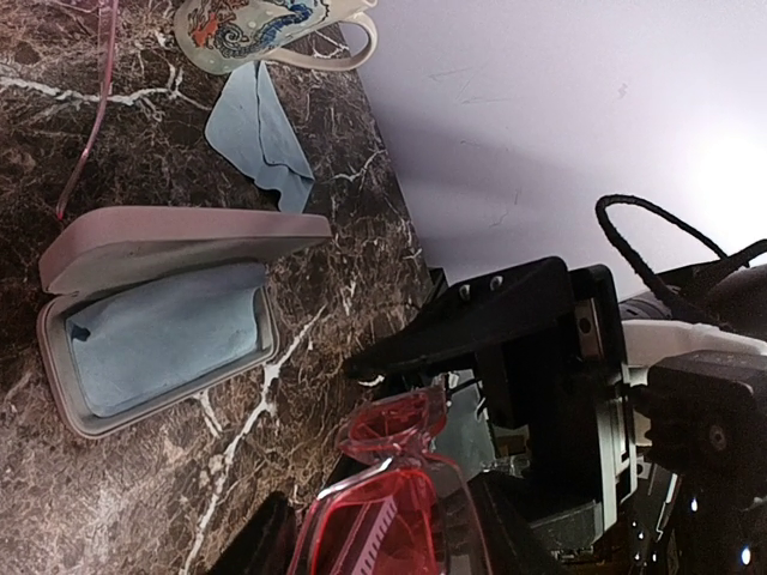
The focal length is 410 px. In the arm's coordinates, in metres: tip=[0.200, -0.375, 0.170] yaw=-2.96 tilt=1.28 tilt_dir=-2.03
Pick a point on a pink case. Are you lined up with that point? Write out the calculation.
Pink case: pixel (118, 248)
Where the gripper would land if it went straight down: (383, 507)
Error right in the picture: about -0.043 m
Error up in the picture: about 0.077 m
Picture right, in the arm's axes = (cos(yaw), sin(yaw)) = (cos(-2.96), sin(-2.96)) = (-0.984, -0.181)
Picture up, in the arm's axes = (-sin(yaw), cos(yaw)) = (0.181, -0.984)
Move = error right * picture right + error up * picture up = -0.043 * (-0.984, -0.181) + 0.077 * (0.181, -0.984) = (0.056, -0.068) m
Target = tip + move = (0.200, -0.375) + (0.056, -0.068) = (0.256, -0.443) m
Distance to move = sqrt(0.056^2 + (-0.068)^2) = 0.088 m
Lined up (within 0.02 m)? 0.088 >= 0.02, so no
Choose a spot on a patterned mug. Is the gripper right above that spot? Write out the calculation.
Patterned mug: pixel (222, 35)
Where the gripper would land if it went straight down: (383, 507)
Error right in the picture: about -0.023 m
Error up in the picture: about 0.280 m
Picture right, in the arm's axes = (cos(yaw), sin(yaw)) = (cos(-2.96), sin(-2.96)) = (-0.984, -0.181)
Picture up, in the arm's axes = (-sin(yaw), cos(yaw)) = (0.181, -0.984)
Move = error right * picture right + error up * picture up = -0.023 * (-0.984, -0.181) + 0.280 * (0.181, -0.984) = (0.073, -0.271) m
Target = tip + move = (0.200, -0.375) + (0.073, -0.271) = (0.273, -0.646) m
Distance to move = sqrt(0.073^2 + (-0.271)^2) = 0.281 m
Lined up (within 0.02 m)? 0.281 >= 0.02, so no
